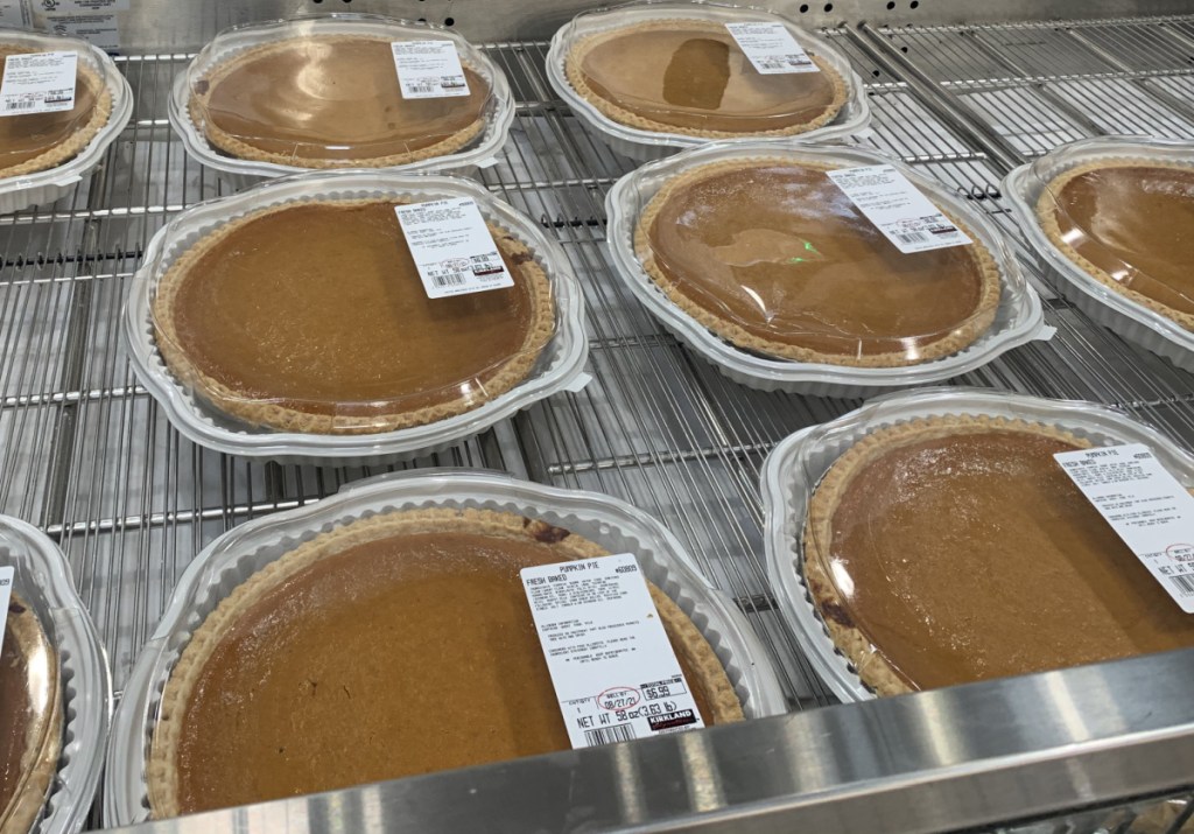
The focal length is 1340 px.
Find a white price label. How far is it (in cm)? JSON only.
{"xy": [606, 651], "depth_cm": 69.0}
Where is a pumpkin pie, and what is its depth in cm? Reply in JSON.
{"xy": [381, 663], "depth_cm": 70.4}
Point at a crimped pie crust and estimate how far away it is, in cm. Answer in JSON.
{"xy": [370, 533], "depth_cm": 76.6}
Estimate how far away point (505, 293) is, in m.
0.917
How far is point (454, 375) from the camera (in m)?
0.856
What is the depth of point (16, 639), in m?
0.683
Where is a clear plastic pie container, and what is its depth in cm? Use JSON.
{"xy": [400, 498], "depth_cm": 78.8}
